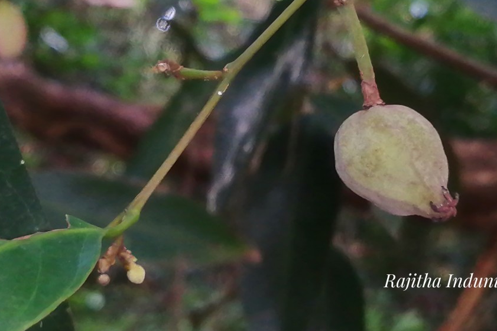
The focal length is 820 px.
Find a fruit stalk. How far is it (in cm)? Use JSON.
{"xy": [356, 36], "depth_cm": 8.7}
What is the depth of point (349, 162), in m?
0.088
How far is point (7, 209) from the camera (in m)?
0.094
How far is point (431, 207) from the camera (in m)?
0.089
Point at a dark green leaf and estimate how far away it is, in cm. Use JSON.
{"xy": [260, 94], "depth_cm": 12.5}
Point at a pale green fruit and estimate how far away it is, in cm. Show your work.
Location: (393, 161)
Edges: (347, 119), (453, 213)
Apparent span = √((453 - 347)² + (213 - 119)²) = 142 px
Real span ≈ 1.5 cm
Depth = focal length × real span / apparent span = 820 × 1.5 / 142 = 8.7 cm
